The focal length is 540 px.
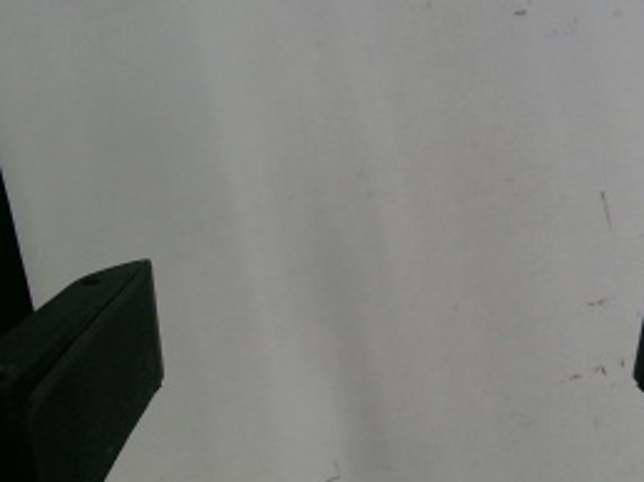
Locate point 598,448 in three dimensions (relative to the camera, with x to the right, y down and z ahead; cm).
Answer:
(11.2, 8.5, 21.2)

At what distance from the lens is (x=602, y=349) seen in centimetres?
21.5

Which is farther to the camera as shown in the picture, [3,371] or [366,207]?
[366,207]

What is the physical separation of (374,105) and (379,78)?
0.039ft

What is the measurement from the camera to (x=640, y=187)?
22.0 cm

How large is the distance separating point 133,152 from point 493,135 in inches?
5.84

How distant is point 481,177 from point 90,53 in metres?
0.17

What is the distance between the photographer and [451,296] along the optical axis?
218 millimetres

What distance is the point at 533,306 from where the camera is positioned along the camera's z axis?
8.54 inches

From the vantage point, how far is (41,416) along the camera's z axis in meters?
0.06

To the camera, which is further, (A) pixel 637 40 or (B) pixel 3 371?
(A) pixel 637 40

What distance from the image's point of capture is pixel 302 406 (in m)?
0.22

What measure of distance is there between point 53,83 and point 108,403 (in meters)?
0.19

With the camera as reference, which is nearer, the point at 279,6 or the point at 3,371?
the point at 3,371

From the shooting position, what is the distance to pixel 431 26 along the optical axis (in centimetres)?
22.6

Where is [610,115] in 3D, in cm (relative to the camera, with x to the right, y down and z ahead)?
(12.2, -5.3, 22.2)

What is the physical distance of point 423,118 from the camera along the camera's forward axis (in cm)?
22.3

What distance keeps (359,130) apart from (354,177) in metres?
0.02

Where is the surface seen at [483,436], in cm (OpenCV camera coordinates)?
(6.5, 7.9, 21.3)

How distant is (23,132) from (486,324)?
20.4cm

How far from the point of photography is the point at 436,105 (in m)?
0.22
